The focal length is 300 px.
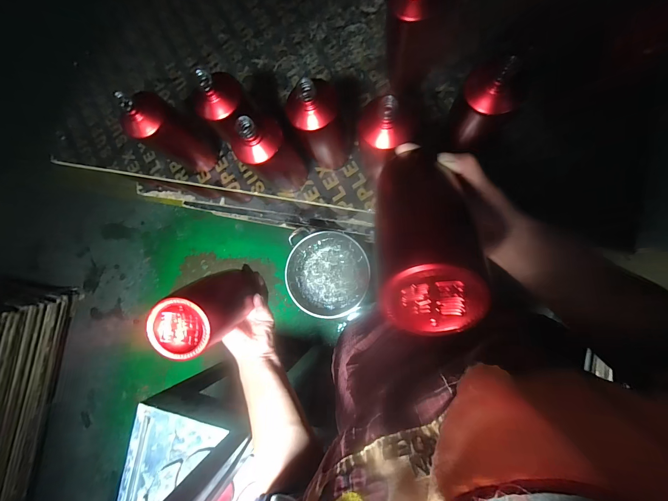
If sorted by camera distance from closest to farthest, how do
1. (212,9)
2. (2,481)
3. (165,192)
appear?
(212,9) < (165,192) < (2,481)

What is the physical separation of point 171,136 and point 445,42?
1.839 ft

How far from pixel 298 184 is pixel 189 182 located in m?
0.260

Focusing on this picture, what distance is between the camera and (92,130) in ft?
2.231

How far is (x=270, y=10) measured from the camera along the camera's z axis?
635 mm

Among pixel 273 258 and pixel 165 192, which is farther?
pixel 273 258

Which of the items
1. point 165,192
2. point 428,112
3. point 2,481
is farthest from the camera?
point 2,481

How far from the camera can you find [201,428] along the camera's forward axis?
676 millimetres

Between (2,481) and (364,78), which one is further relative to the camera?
(2,481)

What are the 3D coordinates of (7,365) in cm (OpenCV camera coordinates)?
(-139.0, 48.9, 125.9)

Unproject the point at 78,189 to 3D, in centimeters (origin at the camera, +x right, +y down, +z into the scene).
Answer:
(-127.4, -30.5, 147.7)

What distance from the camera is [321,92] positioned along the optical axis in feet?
1.376

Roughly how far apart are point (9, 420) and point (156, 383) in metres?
0.567

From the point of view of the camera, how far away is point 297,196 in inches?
23.74

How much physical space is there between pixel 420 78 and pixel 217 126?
0.391 m

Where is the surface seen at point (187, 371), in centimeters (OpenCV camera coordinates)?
(-74.5, 61.3, 150.0)

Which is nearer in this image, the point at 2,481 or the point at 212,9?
the point at 212,9

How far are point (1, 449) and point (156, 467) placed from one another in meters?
1.219

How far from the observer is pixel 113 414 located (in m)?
1.441

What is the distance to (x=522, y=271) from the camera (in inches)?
12.05

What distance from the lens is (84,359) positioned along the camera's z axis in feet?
4.938

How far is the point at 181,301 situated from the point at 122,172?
20.74 inches

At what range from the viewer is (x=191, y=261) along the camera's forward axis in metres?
1.490
